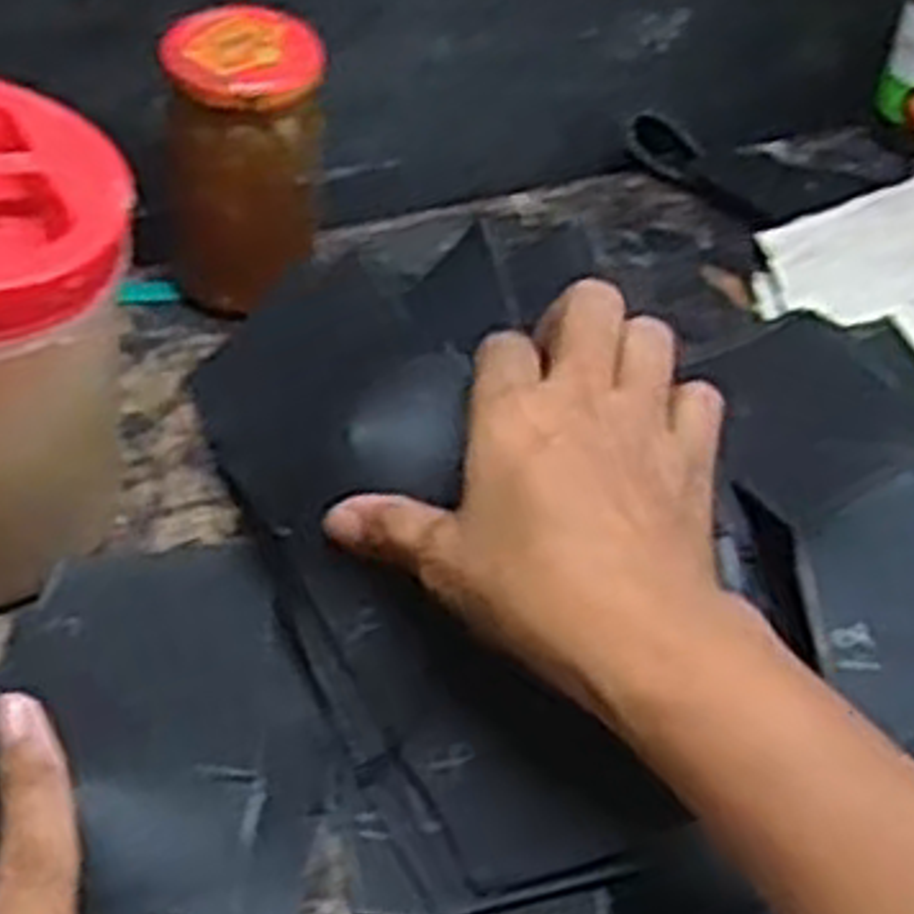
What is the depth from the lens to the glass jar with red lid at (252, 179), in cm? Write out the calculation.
Edge pixels: (240, 3), (240, 318)
True size across the view: about 12.6 cm
Size in pixels = 318 - 3 = 315 px
Focal length: about 1570 px
Depth = focal length * true size / size in pixels = 1570 * 12.6 / 315 = 62.8 cm
